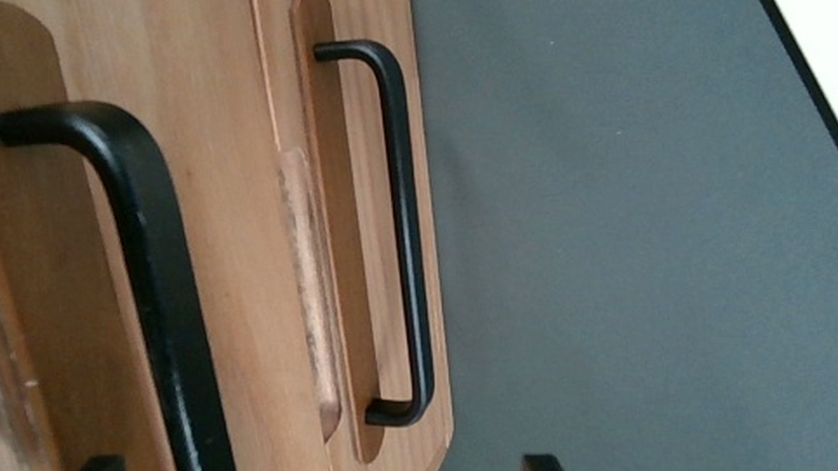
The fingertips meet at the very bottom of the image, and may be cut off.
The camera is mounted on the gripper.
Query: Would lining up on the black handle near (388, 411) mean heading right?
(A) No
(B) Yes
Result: B
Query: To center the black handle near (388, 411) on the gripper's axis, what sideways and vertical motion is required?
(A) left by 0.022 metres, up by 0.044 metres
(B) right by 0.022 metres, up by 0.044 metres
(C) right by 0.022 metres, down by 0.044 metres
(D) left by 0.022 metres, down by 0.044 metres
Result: C
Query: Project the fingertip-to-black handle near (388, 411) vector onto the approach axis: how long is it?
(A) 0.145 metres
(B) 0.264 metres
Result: A
